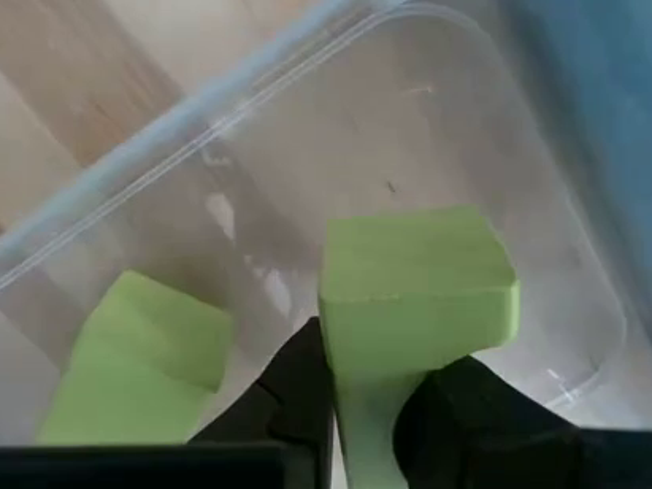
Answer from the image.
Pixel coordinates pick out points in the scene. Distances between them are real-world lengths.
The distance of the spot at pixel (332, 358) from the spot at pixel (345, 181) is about 5 cm.
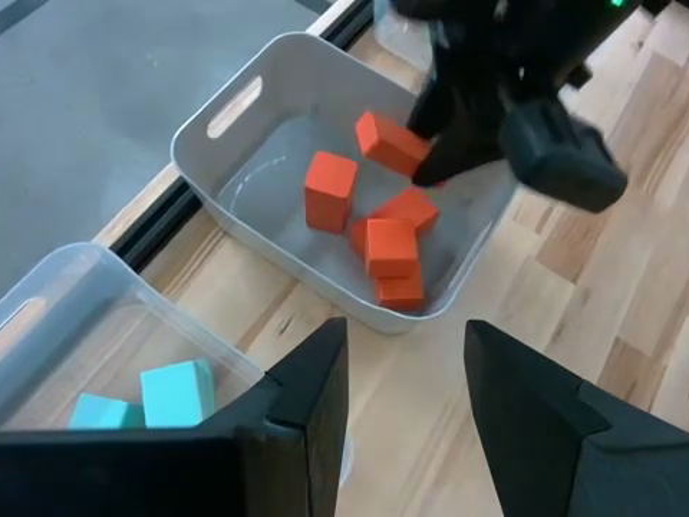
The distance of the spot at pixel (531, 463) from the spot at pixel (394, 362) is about 26 cm.
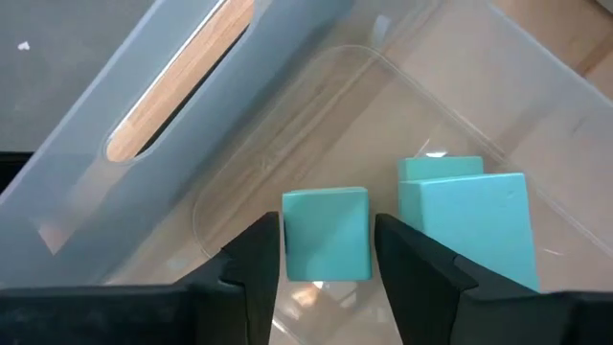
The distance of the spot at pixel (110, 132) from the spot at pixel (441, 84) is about 12 cm.
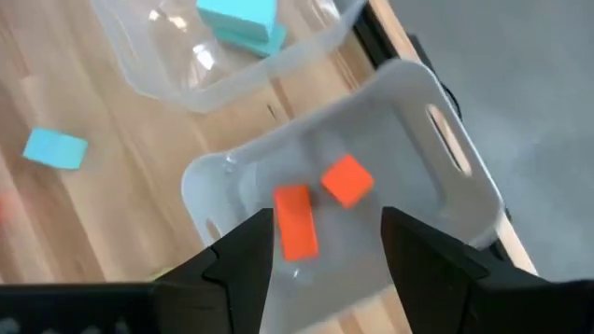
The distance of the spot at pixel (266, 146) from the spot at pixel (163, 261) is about 15 cm.
